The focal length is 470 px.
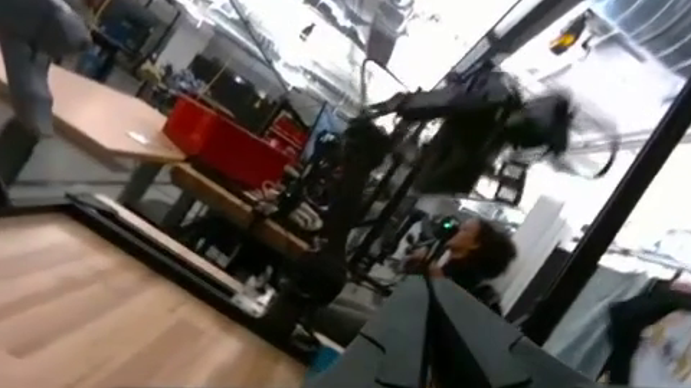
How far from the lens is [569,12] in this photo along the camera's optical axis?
215.9 centimetres

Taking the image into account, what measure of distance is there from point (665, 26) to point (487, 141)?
2.432 m

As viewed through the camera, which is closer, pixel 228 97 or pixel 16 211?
pixel 16 211

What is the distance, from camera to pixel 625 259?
12.835 feet

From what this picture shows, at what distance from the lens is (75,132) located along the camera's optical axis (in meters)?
1.353

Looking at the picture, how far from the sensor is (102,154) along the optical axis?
53.49 inches

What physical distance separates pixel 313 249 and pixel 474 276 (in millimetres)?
1382

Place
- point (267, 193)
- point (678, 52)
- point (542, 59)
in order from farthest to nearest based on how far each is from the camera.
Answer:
1. point (542, 59)
2. point (678, 52)
3. point (267, 193)

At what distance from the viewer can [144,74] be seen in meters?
5.303

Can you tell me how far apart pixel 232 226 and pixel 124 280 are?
121.3cm

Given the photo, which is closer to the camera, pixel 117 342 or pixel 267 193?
pixel 117 342

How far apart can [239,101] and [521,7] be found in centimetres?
361.4

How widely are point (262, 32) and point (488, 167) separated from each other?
5336 mm

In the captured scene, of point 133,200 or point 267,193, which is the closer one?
point 267,193

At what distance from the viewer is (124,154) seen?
1.446 m

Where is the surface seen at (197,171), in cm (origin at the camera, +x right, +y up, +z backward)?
(-58.3, 8.6, -193.0)

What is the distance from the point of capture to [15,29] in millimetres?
204

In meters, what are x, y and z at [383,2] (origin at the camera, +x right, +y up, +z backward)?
(0.399, 1.951, -4.829)

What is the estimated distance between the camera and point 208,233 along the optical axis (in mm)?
1957

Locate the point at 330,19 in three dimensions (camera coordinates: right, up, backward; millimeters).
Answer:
(-156, 1967, -5404)

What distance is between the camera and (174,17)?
5368 millimetres

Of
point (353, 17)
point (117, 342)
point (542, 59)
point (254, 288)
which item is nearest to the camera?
point (117, 342)

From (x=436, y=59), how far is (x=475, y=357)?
5050mm
